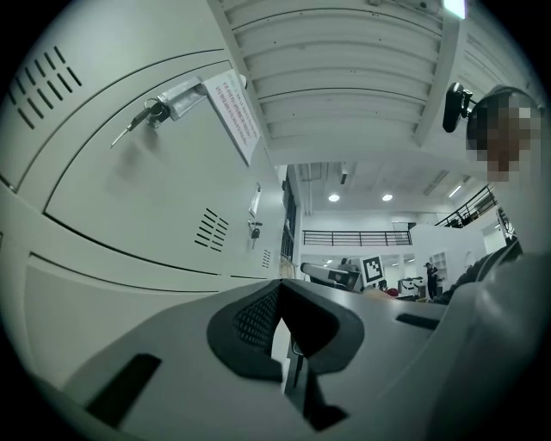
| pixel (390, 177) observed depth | 4267mm. |
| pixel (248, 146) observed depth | 322mm. |
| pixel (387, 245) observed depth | 4918mm. |
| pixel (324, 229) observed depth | 6239mm. |
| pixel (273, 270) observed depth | 551mm. |
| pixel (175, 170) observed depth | 142mm. |
